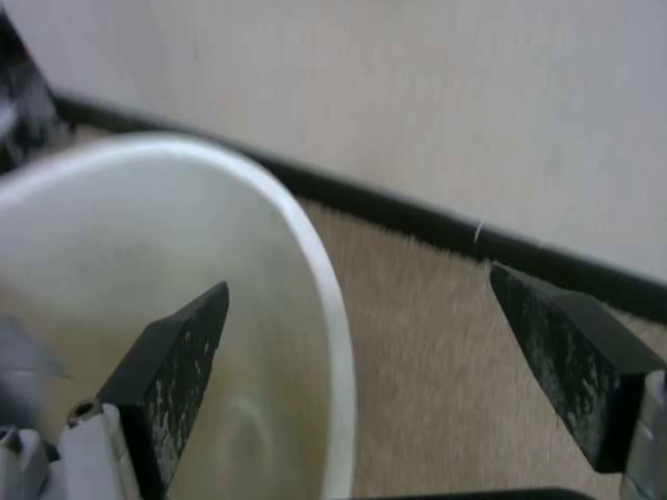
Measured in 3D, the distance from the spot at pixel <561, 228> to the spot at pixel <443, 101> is 21 cm.
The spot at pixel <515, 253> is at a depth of 48 cm.
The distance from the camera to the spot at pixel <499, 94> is 36 cm.
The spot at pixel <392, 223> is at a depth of 51 cm.
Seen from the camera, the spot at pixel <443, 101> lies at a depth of 38 cm.
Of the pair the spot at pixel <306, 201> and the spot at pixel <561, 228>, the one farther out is the spot at pixel <306, 201>.
